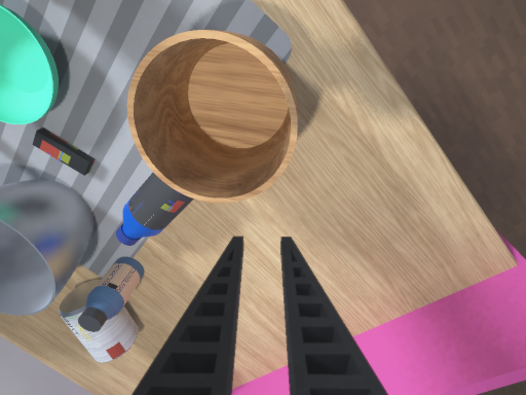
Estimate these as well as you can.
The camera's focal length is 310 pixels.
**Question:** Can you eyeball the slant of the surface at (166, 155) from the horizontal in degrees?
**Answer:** 89°.

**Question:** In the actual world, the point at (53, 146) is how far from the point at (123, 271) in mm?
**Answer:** 188 mm.

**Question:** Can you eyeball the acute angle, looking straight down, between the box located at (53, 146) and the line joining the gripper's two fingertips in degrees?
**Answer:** 34°.

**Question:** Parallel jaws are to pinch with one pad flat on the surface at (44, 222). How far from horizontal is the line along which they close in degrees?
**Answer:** 8°.

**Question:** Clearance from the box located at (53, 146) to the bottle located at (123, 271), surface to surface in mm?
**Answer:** 139 mm.

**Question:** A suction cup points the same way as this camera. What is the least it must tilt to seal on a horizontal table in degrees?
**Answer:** 29°.

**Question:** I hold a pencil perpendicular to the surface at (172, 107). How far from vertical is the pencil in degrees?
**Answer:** 86°.

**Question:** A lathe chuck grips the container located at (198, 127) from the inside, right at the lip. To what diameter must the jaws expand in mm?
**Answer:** 122 mm.

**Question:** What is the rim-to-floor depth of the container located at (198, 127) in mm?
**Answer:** 113 mm.

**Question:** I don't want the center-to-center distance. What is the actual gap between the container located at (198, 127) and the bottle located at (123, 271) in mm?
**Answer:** 226 mm.

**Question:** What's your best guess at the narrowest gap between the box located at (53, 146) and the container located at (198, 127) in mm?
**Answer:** 141 mm.

